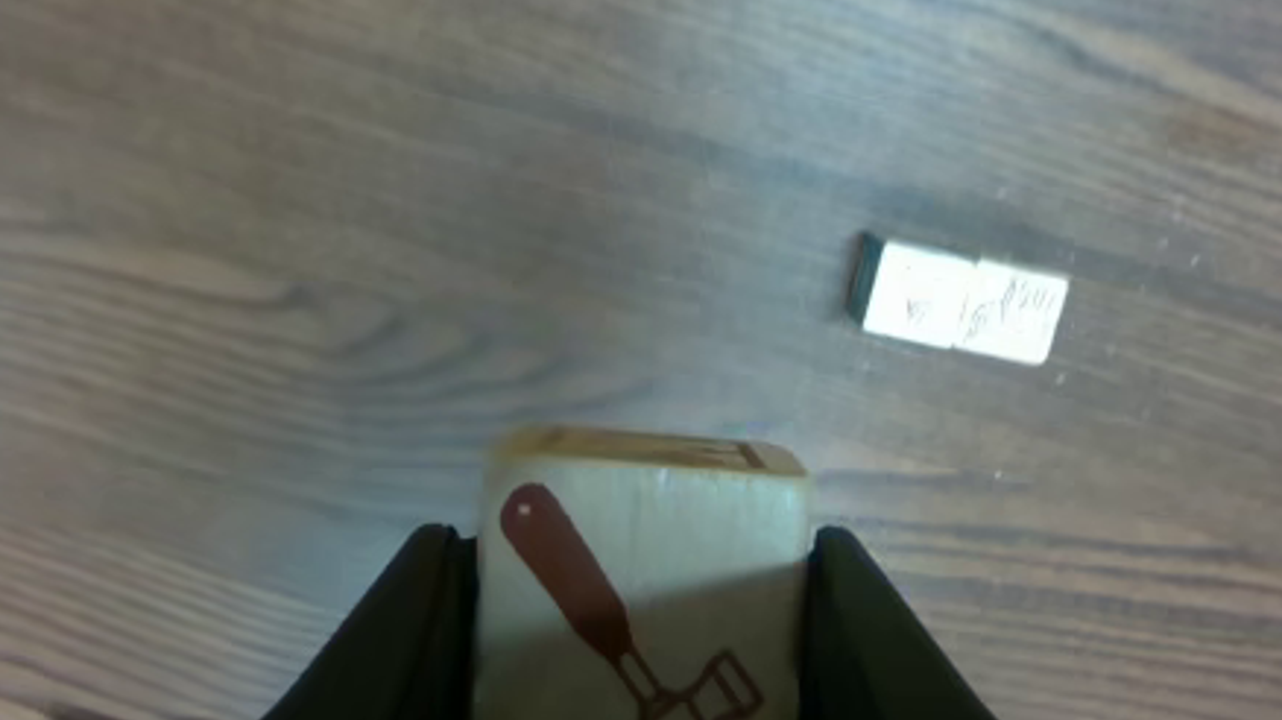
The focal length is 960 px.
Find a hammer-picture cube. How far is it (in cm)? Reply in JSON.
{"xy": [642, 540], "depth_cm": 8.1}
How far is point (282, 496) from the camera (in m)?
0.360
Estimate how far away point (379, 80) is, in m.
0.335
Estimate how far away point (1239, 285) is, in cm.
33.1
